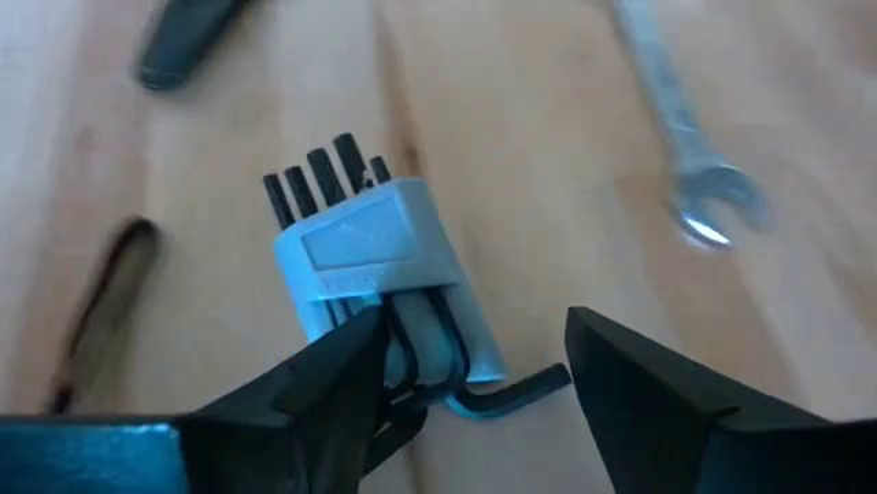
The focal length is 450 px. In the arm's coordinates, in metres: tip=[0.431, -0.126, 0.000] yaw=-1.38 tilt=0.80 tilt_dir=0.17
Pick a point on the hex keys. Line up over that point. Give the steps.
Hex keys: pixel (370, 268)
Where the gripper would land: (482, 328)
Offset right in the image ≈ -0.026 m
Offset up in the image ≈ 0.011 m
Image right, in the arm's axes = (cos(yaw), sin(yaw)) = (cos(-1.38), sin(-1.38)) = (0.190, -0.982)
Image up, in the arm's axes = (-sin(yaw), cos(yaw)) = (0.982, 0.190)
Move = offset right × image right + offset up × image up = -0.026 × (0.190, -0.982) + 0.011 × (0.982, 0.190) = (0.006, 0.028) m
New position = tip + move = (0.431, -0.126) + (0.006, 0.028) = (0.437, -0.098) m
Length of the move = √(0.006² + 0.028²) = 0.029 m
Lined up already (within 0.02 m)? 0.029 ≥ 0.02, so no
